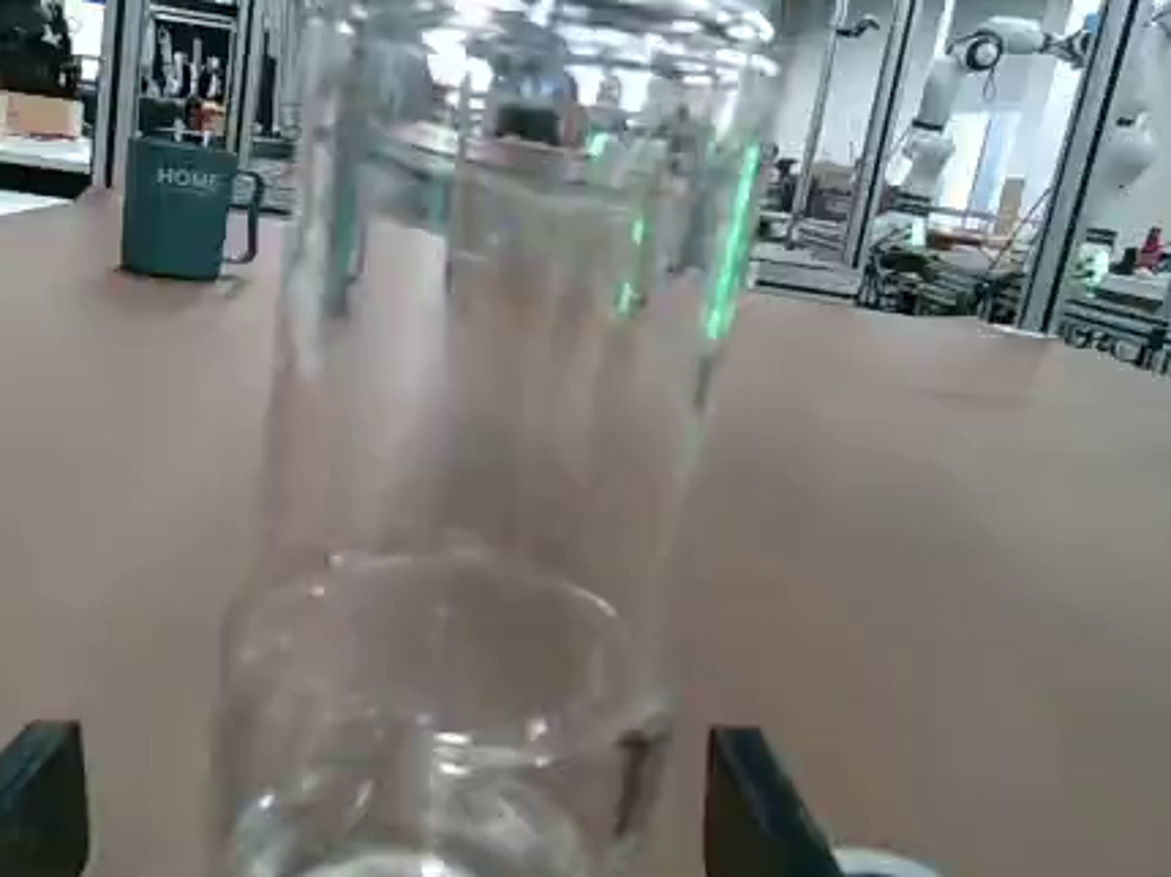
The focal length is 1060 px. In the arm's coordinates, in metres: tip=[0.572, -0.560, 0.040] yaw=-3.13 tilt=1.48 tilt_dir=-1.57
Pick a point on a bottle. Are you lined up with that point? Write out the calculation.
Bottle: at (447, 516)
Where the gripper would land, going straight down: (403, 738)
Offset right in the image ≈ 0.003 m
Offset up in the image ≈ 0.012 m
Image right, in the arm's axes = (cos(yaw), sin(yaw)) = (cos(-3.13), sin(-3.13)) = (-1.000, -0.012)
Image up, in the arm's axes = (-sin(yaw), cos(yaw)) = (0.012, -1.000)
Move = offset right · image right + offset up · image up = 0.003 · (-1.000, -0.012) + 0.012 · (0.012, -1.000) = (-0.003, -0.012) m
Goal = tip + move = (0.572, -0.560) + (-0.003, -0.012) = (0.569, -0.572) m
Length of the move = √((-0.003)² + (-0.012)²) = 0.012 m
Lined up (within 0.02 m)? 0.012 < 0.02, so yes
